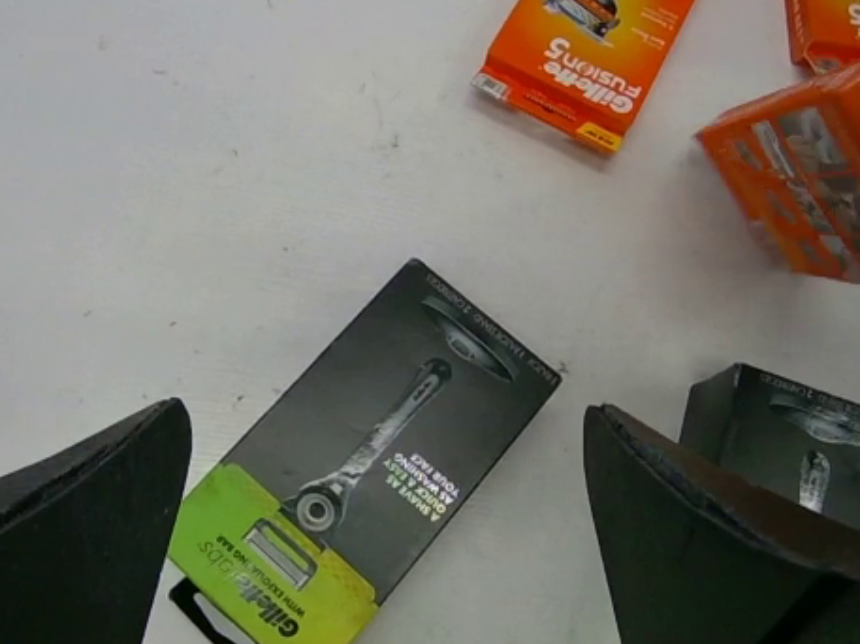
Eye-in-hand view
What is the depth gap between the gripper fingertips and the orange pack located at (574, 59), along the approach direction only?
a. 34 cm b. 18 cm
Answer: a
What is the depth gap between the gripper fingertips and the black-and-lime pack located at (324, 505), along the approach direction only?
a. 16 cm b. 7 cm c. 4 cm d. 11 cm
Answer: b
left or right to line up w/ the orange pack located at (574, 59)?
a. right b. left
Answer: a
Could you tell me how far to the left or right the black-and-lime pack located at (324, 505) is from the fingers?
a. 4 cm to the right b. 4 cm to the left
Answer: b
